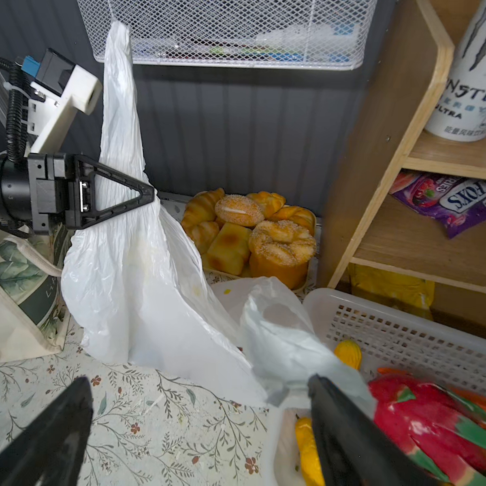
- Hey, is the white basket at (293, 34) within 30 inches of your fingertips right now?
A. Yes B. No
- A
